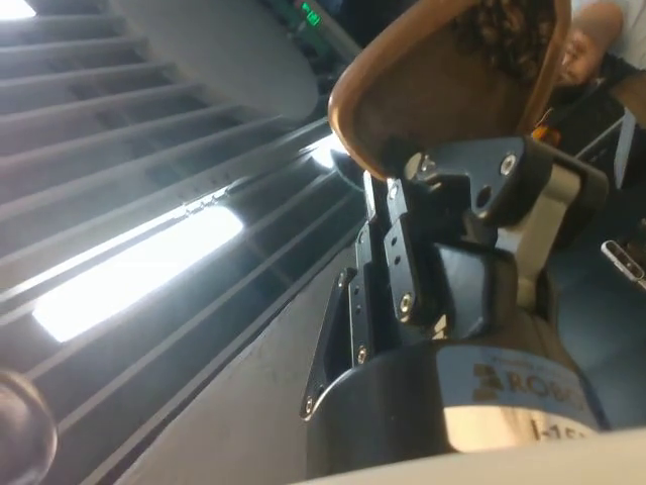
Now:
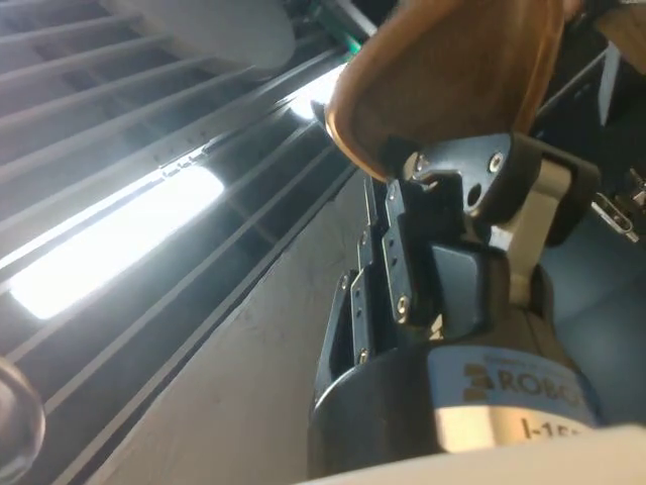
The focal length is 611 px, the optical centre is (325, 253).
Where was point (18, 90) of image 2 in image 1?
[55, 125]
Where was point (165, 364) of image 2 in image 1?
[175, 395]
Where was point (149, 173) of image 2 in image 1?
[173, 209]
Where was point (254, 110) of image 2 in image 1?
[277, 156]
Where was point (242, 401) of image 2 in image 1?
[250, 437]
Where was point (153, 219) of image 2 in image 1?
[174, 253]
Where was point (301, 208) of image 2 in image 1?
[317, 252]
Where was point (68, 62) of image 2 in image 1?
[104, 101]
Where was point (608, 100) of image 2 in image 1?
[622, 163]
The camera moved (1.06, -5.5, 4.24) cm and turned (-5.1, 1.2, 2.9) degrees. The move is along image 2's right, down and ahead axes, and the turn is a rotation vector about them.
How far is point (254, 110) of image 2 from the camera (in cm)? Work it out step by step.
Match in image 1: (277, 156)
Lens distortion: small
Corrected for the turn = (277, 156) rotated by (5.1, -1.2, -2.9) degrees = (257, 102)
Shift in y = 102 − 110 = -8 px, too small to triangulate
Estimated depth ≈ 325.4 cm
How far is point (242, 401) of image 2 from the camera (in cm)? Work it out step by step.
Match in image 1: (250, 437)
Lens distortion: small
Corrected for the turn = (250, 437) rotated by (5.1, -1.2, -2.9) degrees = (247, 383)
Shift in y = 383 − 401 = -18 px
Pixels from centre = 383 − 253 = 130 px
Depth = (focal length × move down − pixels from centre × move ahead) / shift = (611 × (-5.5) − 130 × 4.24) / (-18) = (-3360.5 − 551.2) / (-18) = -3911.7 / (-18) = 217.3 cm
